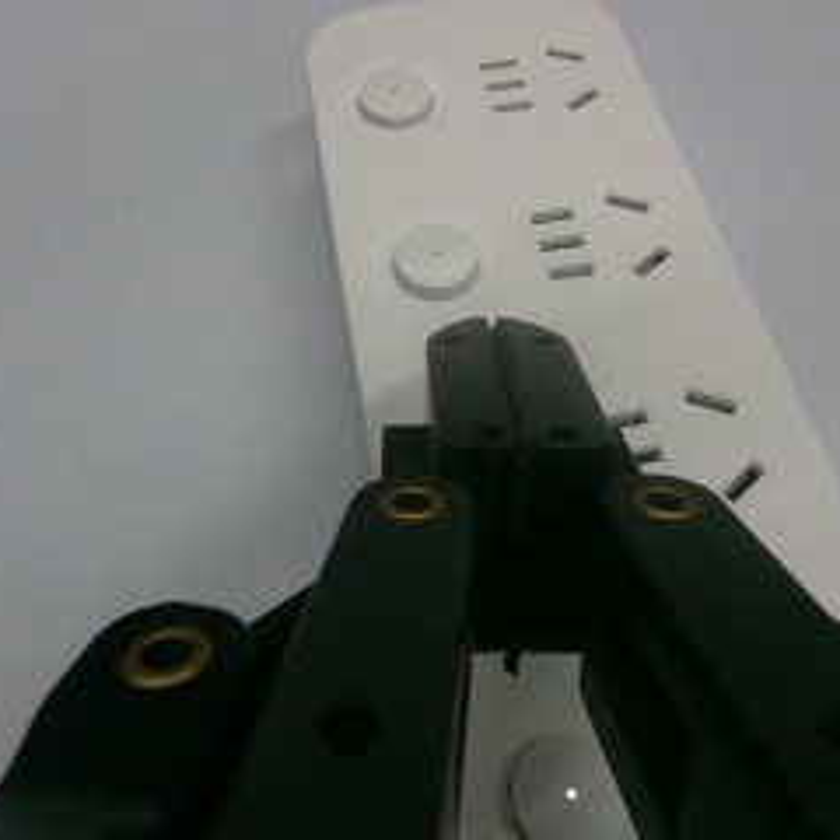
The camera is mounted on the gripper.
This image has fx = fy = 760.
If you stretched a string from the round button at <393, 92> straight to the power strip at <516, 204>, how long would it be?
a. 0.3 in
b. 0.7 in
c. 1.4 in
c. 1.4 in
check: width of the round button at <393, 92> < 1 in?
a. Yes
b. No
a. Yes
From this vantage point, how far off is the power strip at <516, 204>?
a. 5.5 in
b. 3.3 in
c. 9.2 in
a. 5.5 in
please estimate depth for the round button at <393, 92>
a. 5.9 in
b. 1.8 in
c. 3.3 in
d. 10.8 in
a. 5.9 in
